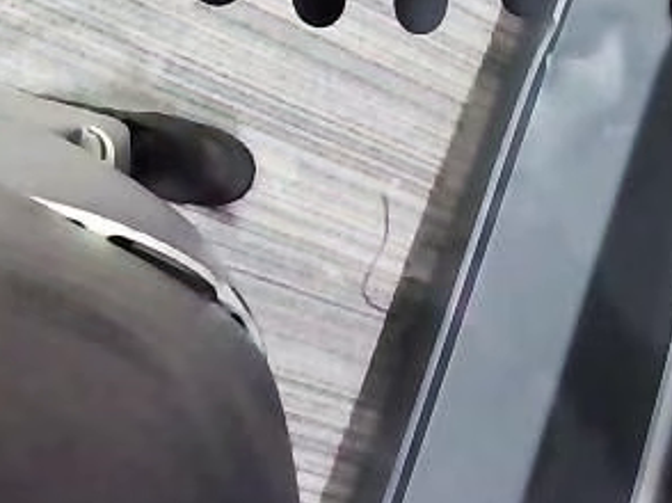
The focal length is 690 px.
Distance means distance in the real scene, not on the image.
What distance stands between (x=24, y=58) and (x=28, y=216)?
452mm

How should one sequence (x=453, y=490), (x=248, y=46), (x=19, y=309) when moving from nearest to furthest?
(x=19, y=309) → (x=453, y=490) → (x=248, y=46)

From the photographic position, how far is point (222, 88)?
0.59 metres

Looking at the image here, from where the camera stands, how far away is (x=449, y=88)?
0.64 metres

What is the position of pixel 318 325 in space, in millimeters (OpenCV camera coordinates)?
(-14, 64, 626)

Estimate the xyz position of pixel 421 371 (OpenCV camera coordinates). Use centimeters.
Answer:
(6.4, 8.7, 51.9)

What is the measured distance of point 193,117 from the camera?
1.924 ft

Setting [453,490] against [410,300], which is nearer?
[453,490]

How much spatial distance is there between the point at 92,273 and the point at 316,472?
0.53 m

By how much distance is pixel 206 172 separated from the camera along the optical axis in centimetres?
56.5

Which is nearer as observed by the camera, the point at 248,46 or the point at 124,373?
the point at 124,373

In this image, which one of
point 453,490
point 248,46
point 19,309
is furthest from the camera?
point 248,46

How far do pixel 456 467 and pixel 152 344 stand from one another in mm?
424

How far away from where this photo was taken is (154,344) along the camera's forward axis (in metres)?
0.13

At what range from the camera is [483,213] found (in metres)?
0.52

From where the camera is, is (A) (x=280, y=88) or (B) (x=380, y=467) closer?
(B) (x=380, y=467)

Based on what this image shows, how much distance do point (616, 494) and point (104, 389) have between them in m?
0.53

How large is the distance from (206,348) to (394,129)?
50.5 centimetres

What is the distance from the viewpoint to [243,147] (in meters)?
0.59

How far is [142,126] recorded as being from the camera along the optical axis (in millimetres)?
544

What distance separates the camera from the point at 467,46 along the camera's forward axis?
0.64 m

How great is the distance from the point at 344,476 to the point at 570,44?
0.42 meters

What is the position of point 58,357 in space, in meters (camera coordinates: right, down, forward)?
(-0.040, 0.015, 0.108)
